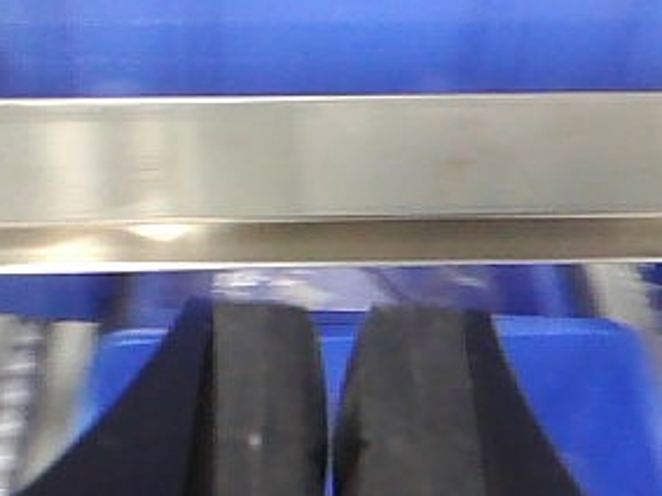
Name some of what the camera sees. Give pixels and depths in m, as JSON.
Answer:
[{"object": "rail", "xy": [328, 160], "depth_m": 0.542}]

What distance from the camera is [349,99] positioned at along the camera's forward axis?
519 millimetres

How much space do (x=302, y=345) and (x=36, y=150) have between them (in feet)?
1.469

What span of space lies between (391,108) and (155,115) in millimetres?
108

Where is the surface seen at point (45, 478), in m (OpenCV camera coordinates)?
(-0.021, 0.017, 0.086)

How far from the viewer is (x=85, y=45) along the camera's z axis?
0.487m

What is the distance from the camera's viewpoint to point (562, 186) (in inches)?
22.03

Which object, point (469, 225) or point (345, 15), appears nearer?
point (345, 15)

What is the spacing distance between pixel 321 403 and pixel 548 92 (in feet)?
1.405

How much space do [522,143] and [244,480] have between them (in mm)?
475

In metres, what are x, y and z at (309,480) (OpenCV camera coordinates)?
(-0.002, 0.018, 0.093)

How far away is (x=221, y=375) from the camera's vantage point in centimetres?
10.3

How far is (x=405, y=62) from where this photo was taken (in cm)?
51.8

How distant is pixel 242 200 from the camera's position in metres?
0.554

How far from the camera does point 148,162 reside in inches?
21.36

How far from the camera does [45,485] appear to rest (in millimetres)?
85
